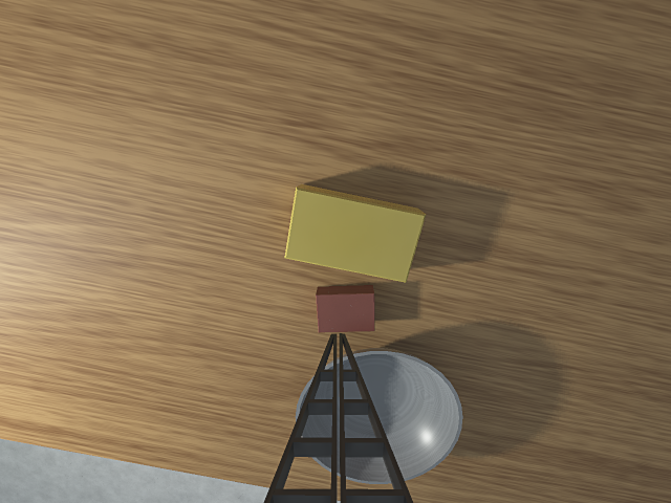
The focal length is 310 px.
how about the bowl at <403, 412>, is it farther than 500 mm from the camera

No.

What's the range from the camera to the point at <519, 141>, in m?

Roughly 0.237 m from the viewpoint.

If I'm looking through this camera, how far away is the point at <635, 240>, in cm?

Maybe 25.5 cm.

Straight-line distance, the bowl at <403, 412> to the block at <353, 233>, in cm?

19.5 cm or so.

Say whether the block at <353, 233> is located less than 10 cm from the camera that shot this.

No.

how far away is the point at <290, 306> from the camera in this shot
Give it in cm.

Roughly 28.4 cm.

